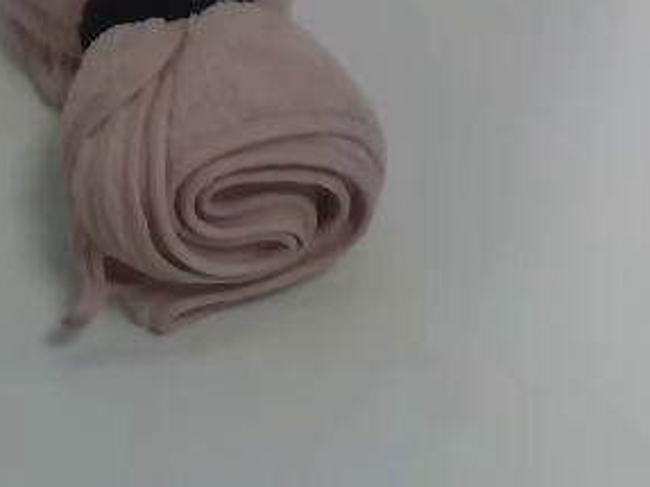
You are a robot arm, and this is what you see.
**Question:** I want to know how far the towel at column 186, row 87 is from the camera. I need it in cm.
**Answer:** 41.2 cm

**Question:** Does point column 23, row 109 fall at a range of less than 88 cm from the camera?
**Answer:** yes

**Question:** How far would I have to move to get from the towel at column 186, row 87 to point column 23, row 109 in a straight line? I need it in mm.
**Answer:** 120 mm

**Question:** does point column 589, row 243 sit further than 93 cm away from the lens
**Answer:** no

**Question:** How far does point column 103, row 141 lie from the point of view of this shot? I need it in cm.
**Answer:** 41.1 cm

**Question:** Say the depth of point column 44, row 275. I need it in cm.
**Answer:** 46.1 cm

